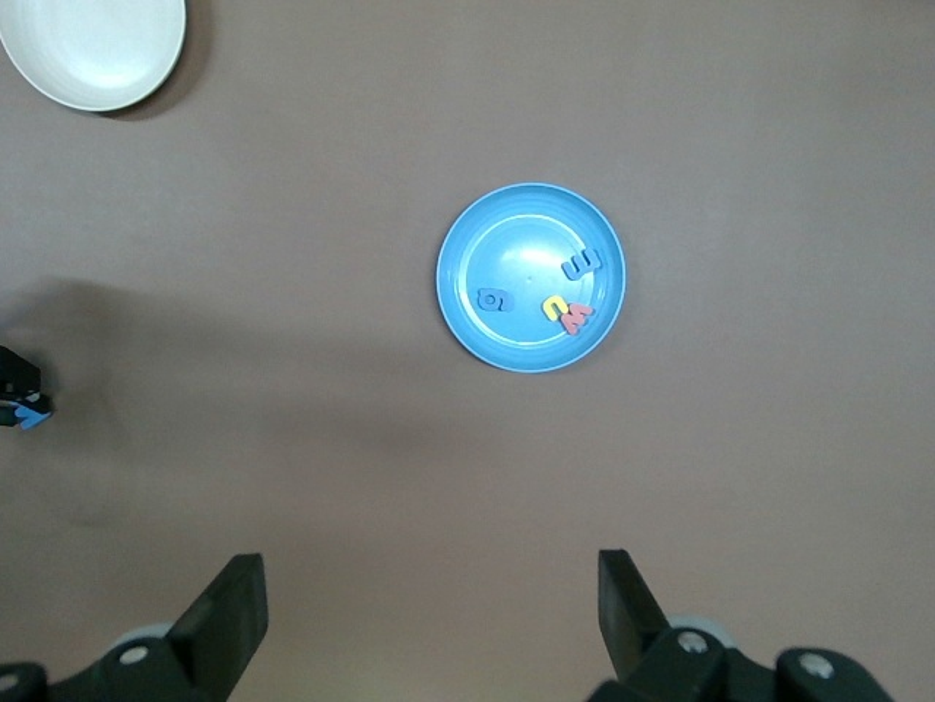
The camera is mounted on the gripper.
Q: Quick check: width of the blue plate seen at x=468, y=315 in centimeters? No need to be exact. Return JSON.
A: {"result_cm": 20}
